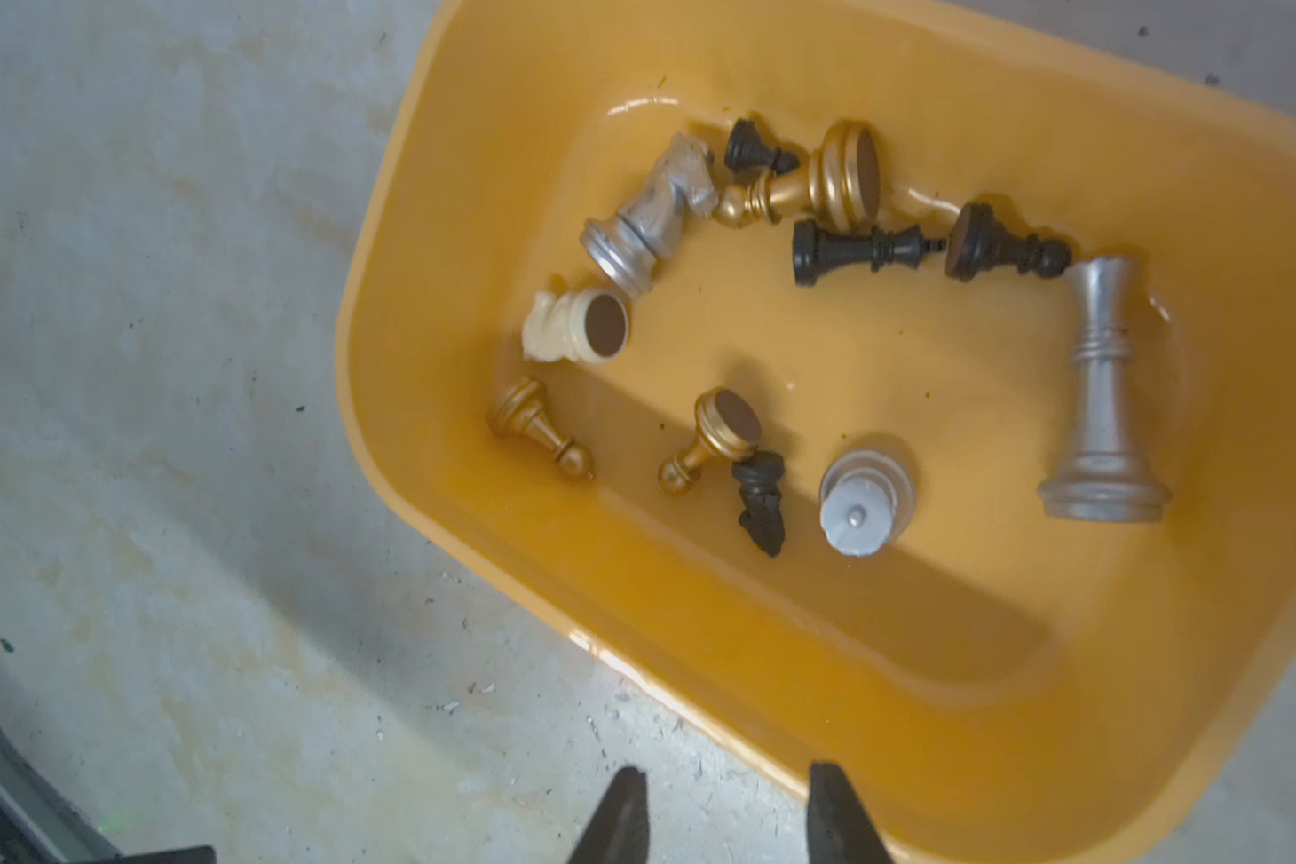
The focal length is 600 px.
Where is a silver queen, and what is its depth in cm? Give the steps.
Position in the image: (1099, 390)
Edges: (1102, 256), (1102, 521)
Span in pixels = 521 − 256 = 265 px
Real span ≈ 6.6 cm
Distance = focal length × real span ÷ span in pixels = 600 × 6.6 ÷ 265 = 14.9 cm
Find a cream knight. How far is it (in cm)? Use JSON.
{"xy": [575, 324], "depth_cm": 20.2}
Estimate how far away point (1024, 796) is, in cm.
15.3
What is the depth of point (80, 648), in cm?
32.6
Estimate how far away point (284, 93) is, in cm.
27.1
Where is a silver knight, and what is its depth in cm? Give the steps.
Position in the image: (651, 218)
Edges: (603, 271), (709, 166)
Span in pixels = √((709 − 603)² + (271 − 166)²) = 149 px
Real span ≈ 4.7 cm
Distance = focal length × real span ÷ span in pixels = 600 × 4.7 ÷ 149 = 18.9 cm
